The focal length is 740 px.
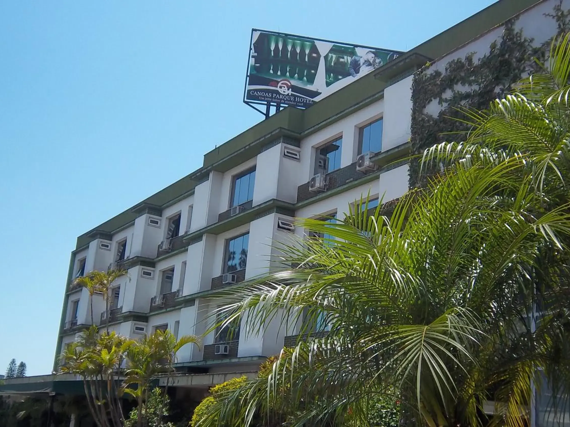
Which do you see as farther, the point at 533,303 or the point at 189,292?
the point at 189,292

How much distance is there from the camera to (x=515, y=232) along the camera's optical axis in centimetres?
650

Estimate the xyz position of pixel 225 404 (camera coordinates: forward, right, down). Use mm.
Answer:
(7932, -644, 2061)

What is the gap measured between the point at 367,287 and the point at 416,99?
924 cm

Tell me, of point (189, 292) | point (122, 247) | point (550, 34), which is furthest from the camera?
point (122, 247)

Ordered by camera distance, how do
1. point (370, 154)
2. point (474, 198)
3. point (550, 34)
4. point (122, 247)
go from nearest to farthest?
point (474, 198) → point (550, 34) → point (370, 154) → point (122, 247)

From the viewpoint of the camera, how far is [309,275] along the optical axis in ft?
24.0

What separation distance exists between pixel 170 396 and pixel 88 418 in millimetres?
6882

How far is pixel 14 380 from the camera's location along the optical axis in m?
37.1

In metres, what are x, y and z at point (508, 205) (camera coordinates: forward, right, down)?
(7.19, 2.20, -0.08)

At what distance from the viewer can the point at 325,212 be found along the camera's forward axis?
2385 cm

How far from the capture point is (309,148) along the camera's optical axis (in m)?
25.9

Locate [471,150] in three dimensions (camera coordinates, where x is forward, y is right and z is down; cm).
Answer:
(796, 203, -69)

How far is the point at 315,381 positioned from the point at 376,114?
16.3 metres

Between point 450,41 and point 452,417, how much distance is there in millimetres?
13694

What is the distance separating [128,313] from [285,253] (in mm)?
27207

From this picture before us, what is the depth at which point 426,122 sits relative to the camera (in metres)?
14.7

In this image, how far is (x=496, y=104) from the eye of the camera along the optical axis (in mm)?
7717

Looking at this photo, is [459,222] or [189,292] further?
[189,292]

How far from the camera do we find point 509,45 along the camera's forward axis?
1329 cm

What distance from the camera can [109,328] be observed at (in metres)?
37.1

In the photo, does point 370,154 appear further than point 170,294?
No

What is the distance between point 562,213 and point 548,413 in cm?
193
